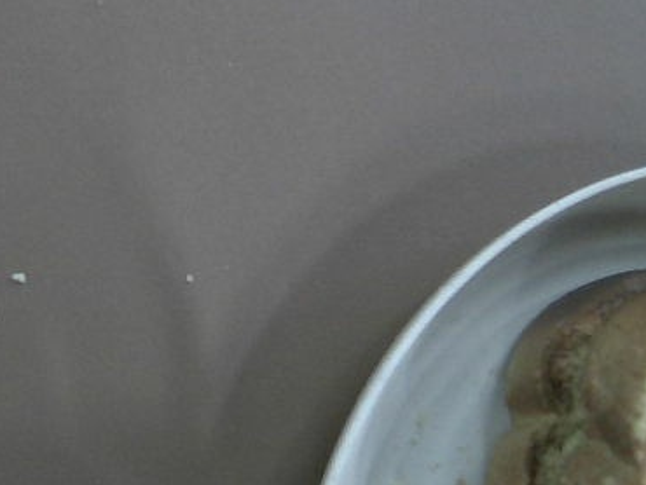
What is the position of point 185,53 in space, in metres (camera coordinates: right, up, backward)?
(-0.030, 0.041, -0.174)

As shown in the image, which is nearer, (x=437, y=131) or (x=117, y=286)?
(x=117, y=286)

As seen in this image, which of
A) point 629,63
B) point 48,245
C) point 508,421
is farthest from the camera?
point 629,63

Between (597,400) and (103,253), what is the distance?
101mm

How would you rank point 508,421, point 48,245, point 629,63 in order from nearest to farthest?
point 48,245 < point 508,421 < point 629,63

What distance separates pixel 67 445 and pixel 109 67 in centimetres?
8.0

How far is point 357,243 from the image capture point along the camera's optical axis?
18.6 centimetres

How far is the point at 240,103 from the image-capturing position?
0.177 m

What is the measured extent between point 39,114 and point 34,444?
0.223 ft

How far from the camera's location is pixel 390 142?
0.189 meters

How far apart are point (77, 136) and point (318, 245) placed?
0.058m

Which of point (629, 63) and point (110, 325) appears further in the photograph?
point (629, 63)

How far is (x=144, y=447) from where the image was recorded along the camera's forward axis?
16.9 cm

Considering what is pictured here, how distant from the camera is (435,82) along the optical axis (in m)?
0.193

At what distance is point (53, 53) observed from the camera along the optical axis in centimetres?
16.4

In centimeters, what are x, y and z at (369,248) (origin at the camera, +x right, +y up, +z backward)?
(1.0, -0.1, -18.7)

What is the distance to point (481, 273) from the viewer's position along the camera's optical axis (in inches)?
6.73

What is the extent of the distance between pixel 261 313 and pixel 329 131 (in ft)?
0.143

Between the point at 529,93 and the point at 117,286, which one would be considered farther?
the point at 529,93

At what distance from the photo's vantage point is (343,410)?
184mm

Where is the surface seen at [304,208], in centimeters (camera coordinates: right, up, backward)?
(-0.4, 0.8, -18.2)

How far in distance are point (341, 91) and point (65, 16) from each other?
63mm

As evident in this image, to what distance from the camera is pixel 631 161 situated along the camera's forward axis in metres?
0.210
